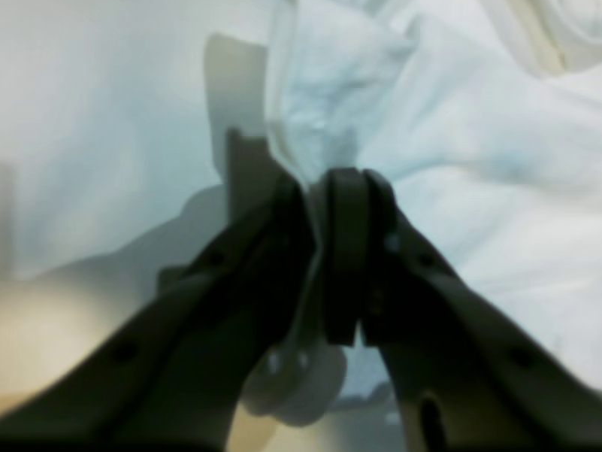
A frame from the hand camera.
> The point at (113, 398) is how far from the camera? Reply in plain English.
0.058 metres or so.
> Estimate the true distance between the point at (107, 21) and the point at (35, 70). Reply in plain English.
roughly 0.026 metres
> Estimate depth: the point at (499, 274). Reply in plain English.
That's 0.149 metres.
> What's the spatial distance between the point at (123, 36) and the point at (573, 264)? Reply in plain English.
Roughly 0.184 metres in a straight line.
